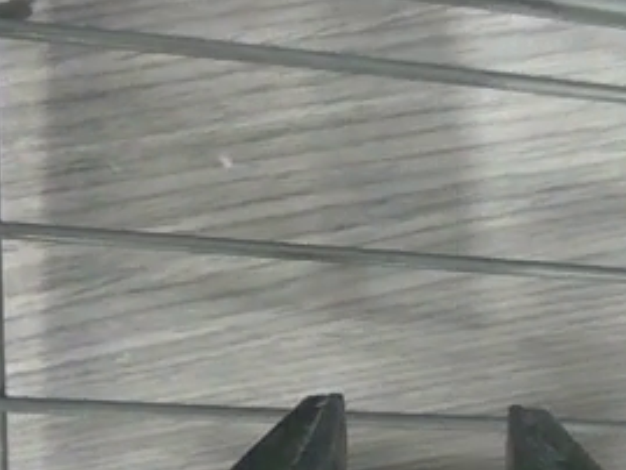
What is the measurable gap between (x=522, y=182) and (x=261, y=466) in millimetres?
89

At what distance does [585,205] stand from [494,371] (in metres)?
0.038

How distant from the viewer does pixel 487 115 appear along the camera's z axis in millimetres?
174

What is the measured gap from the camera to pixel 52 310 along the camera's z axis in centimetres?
18.4

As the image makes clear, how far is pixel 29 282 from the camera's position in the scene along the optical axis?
18.2 cm

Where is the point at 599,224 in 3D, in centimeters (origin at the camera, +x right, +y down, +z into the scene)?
(5.4, -0.2, 18.4)

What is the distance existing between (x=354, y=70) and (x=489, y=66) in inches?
0.91

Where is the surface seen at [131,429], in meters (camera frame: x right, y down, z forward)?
(-0.034, 0.037, 0.195)

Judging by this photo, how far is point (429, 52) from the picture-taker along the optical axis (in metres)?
0.169

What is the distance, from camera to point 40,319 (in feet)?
0.608

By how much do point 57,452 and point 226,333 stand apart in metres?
0.041

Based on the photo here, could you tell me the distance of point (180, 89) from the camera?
17.0cm

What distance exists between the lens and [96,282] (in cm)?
18.3

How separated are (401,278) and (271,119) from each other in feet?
0.125

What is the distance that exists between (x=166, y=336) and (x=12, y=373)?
29 mm

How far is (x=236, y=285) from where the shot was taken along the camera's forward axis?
0.606 ft

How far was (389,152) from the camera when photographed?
6.94 inches

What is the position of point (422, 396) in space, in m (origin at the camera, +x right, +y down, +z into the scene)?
(0.022, 0.032, 0.197)
